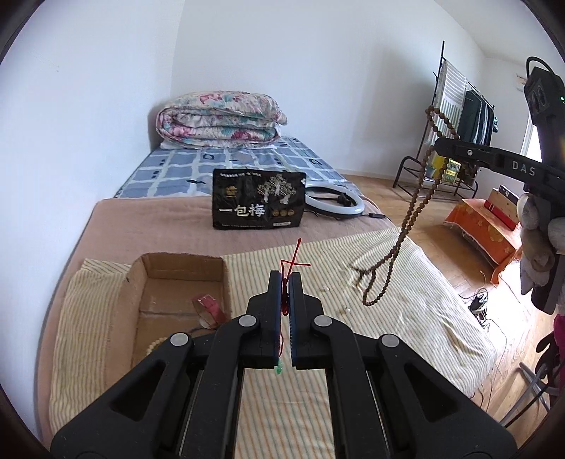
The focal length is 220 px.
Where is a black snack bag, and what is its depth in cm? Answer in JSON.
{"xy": [257, 200], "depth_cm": 52.9}
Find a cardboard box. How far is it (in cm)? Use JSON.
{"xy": [155, 282], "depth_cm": 34.6}
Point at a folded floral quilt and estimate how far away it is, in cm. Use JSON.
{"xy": [222, 120], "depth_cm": 107.4}
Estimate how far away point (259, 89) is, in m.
1.42
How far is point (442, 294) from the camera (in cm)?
43.0
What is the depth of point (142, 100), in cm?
75.1
